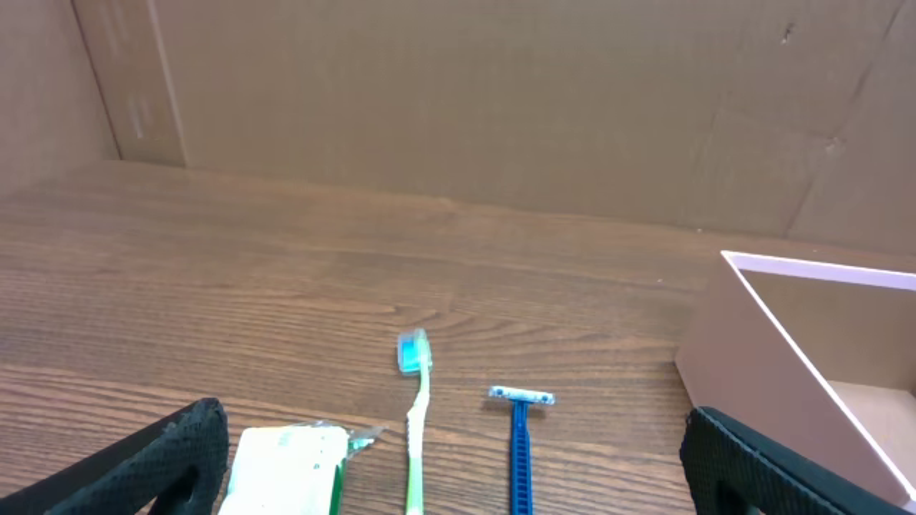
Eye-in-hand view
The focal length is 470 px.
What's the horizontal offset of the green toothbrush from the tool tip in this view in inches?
left by 1.2
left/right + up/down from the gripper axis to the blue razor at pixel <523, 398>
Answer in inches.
right by 1.7, down by 5.8
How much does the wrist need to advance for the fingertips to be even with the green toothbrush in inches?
8.0
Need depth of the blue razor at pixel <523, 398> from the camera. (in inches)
12.3
